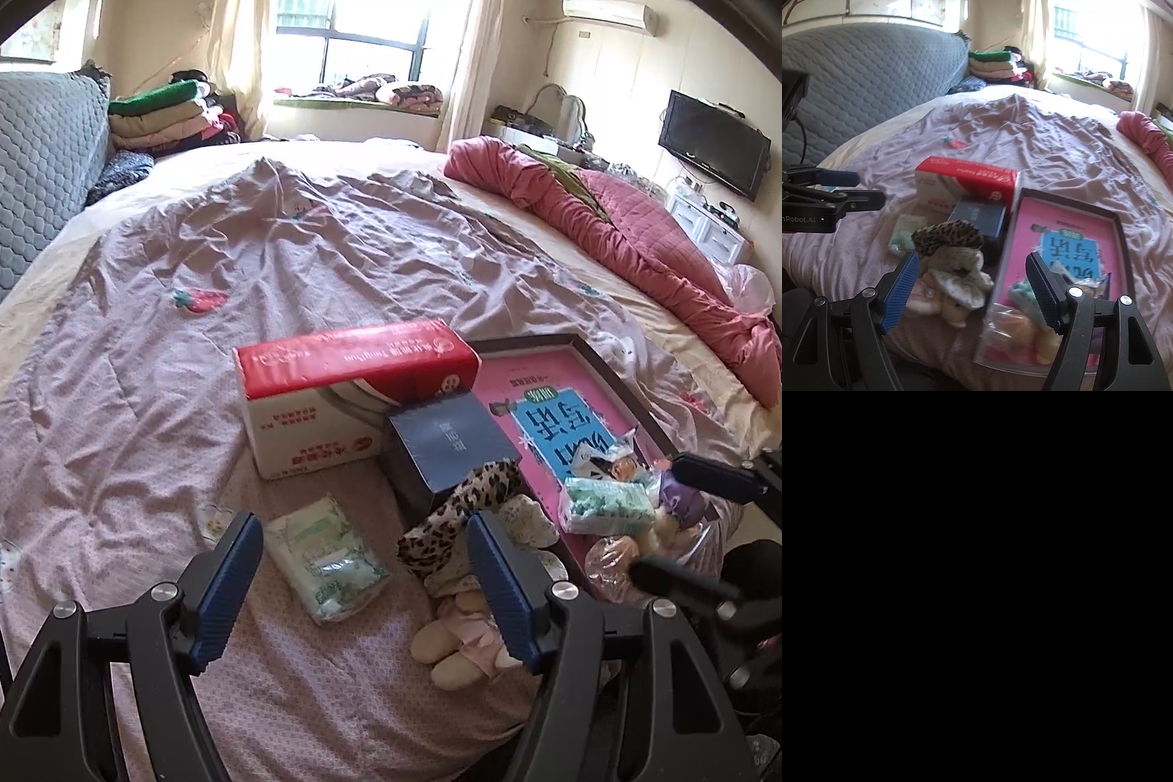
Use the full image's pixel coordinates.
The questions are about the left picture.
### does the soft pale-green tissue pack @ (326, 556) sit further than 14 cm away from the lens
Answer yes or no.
Yes

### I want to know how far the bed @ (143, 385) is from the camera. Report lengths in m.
0.301

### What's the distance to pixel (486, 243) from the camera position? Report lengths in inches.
26.8

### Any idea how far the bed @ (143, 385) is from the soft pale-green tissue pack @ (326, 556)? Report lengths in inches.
9.7

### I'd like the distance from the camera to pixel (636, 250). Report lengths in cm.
76.0

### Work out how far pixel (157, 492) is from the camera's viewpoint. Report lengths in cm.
23.1

